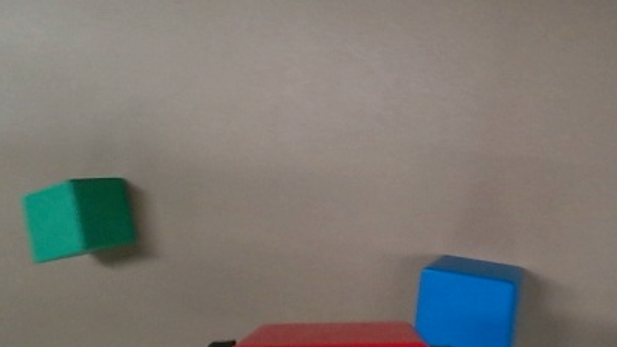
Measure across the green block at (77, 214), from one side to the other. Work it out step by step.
True size ≈ 5.0 cm
Edge pixels: (71, 179), (85, 251)
Apparent size = √((85 − 71)² + (251 − 179)²) = 73 px
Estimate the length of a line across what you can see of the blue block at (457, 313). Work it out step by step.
True size ≈ 4.9 cm
Edge pixels: (417, 307), (515, 322)
Apparent size = √((515 − 417)² + (322 − 307)²) = 99 px
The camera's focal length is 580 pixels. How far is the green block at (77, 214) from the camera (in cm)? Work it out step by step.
Distance from the camera = focal length × true size ÷ apparent size = 580 × 5.0 ÷ 73 = 39.7 cm
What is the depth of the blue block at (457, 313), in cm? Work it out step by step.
Distance from the camera = focal length × true size ÷ apparent size = 580 × 4.9 ÷ 99 = 28.7 cm
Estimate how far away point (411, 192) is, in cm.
35.8
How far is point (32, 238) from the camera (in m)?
0.401
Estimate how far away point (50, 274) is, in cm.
46.0
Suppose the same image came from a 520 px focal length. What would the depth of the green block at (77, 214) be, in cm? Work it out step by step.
Distance from the camera = focal length × true size ÷ apparent size = 520 × 5.0 ÷ 73 = 35.6 cm
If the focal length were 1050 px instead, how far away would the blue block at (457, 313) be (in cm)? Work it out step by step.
Distance from the camera = focal length × true size ÷ apparent size = 1050 × 4.9 ÷ 99 = 52.0 cm
